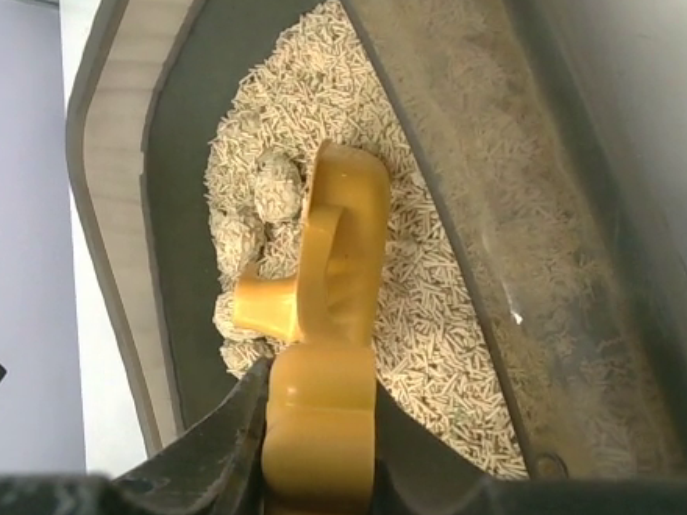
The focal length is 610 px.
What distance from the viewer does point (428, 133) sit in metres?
0.142

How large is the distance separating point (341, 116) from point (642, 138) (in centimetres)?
14.0

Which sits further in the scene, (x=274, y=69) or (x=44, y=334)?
(x=44, y=334)

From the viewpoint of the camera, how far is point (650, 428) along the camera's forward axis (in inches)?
4.88

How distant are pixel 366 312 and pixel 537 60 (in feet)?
0.310

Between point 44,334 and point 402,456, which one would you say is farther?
point 44,334

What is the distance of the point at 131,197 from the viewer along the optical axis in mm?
343

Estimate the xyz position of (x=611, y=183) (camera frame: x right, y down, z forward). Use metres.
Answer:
(0.061, -0.017, 0.141)

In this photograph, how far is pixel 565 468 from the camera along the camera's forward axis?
0.392 feet

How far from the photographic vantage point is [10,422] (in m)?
0.699

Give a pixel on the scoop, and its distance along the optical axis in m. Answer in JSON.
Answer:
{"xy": [333, 236], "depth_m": 0.201}

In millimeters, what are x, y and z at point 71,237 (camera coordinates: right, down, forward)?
(-357, -25, 784)

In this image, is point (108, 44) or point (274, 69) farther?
point (274, 69)

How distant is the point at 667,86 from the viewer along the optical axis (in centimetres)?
19.3

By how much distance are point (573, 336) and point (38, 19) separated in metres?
0.877

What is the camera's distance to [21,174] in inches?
29.86

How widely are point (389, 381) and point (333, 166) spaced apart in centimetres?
9.9

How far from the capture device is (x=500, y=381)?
0.129 meters
